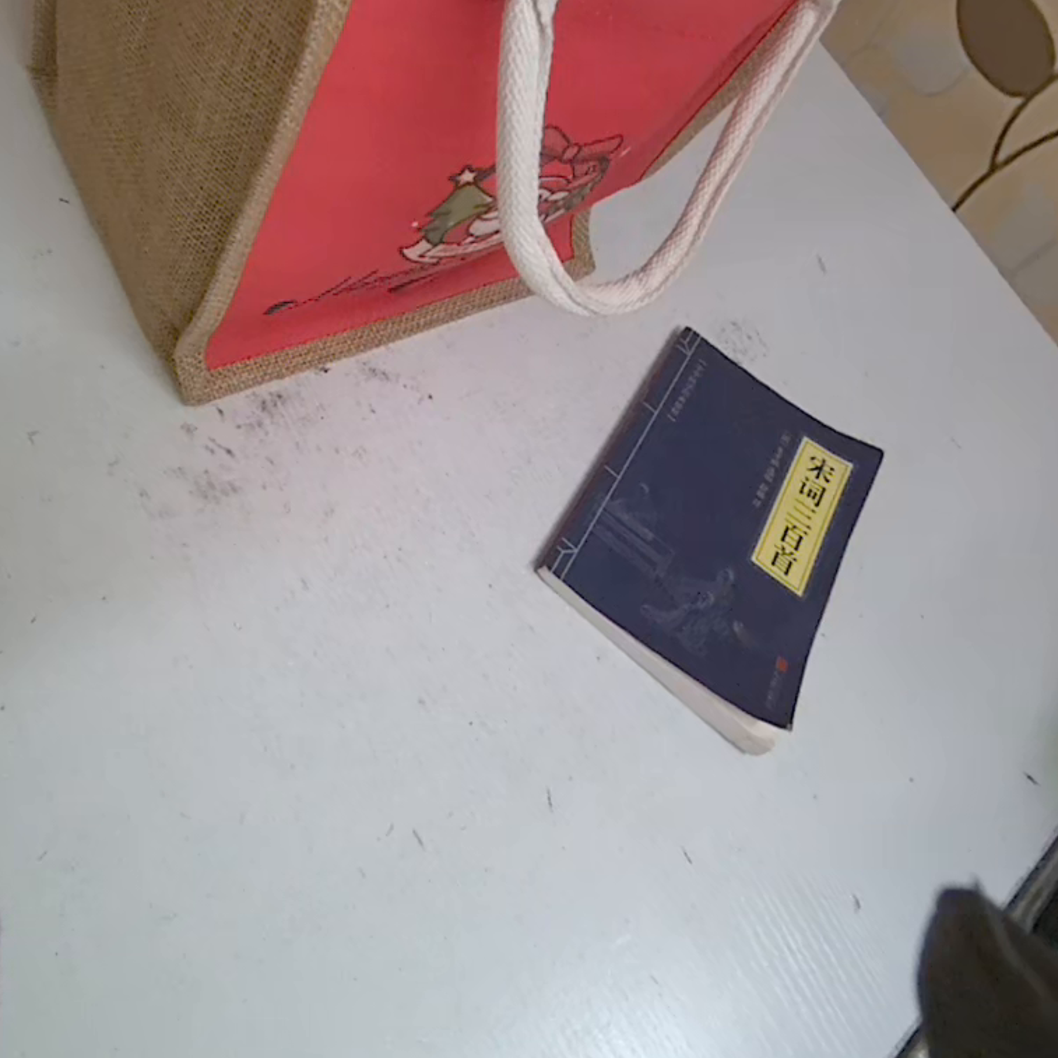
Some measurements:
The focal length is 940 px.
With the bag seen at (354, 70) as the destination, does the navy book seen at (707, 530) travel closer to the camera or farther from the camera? Closer.
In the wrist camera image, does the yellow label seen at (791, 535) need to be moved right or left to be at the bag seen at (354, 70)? Left.
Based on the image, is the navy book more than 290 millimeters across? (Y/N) N.
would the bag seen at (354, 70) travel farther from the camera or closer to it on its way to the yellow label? Farther.
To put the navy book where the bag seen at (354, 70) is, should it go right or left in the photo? Left.
